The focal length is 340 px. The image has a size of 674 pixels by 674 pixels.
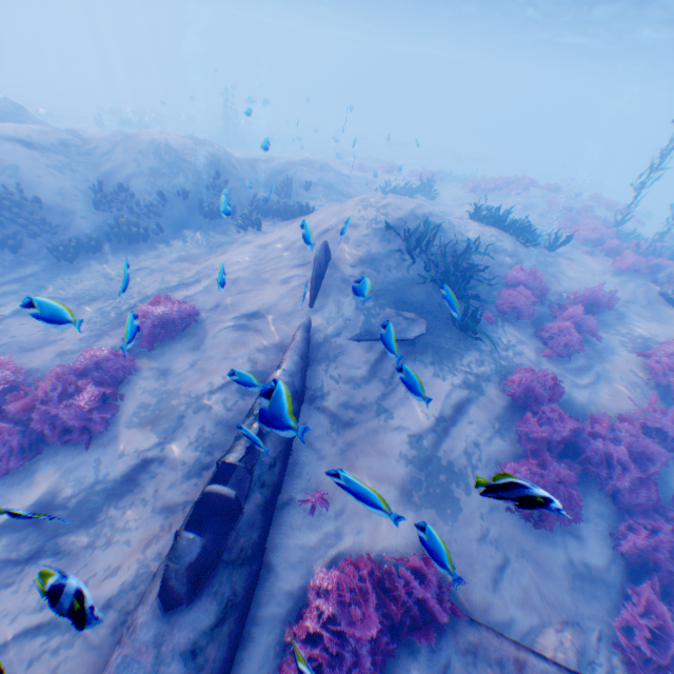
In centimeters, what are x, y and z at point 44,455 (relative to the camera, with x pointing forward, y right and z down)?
(591, -513, 208)

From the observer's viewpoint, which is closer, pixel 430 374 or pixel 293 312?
pixel 430 374

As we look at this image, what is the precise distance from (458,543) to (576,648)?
2190 mm

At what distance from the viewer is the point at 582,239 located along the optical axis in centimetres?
1509

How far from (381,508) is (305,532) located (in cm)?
356

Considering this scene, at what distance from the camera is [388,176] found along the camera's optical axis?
23.5 meters

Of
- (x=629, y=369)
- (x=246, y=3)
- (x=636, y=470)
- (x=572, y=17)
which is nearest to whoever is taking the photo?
(x=636, y=470)

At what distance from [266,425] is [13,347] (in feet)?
26.5

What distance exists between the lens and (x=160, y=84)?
65312 millimetres

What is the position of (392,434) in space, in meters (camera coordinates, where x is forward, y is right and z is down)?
(6.50, 1.07, 1.88)

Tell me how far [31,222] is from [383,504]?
44.0 feet

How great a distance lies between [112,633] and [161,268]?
8318 millimetres

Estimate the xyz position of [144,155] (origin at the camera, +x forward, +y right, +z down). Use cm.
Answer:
(1242, -708, -670)

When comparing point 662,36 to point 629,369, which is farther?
point 662,36

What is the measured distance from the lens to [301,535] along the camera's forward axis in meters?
5.32

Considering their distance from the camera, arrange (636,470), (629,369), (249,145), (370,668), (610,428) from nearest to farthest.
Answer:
1. (370,668)
2. (636,470)
3. (610,428)
4. (629,369)
5. (249,145)

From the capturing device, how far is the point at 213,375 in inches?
280

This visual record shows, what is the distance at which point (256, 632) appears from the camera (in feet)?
14.8

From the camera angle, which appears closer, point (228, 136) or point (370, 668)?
point (370, 668)

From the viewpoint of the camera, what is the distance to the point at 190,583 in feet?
13.3

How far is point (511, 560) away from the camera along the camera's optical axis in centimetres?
576

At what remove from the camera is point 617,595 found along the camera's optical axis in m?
5.82

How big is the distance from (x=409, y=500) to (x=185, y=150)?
14234 millimetres
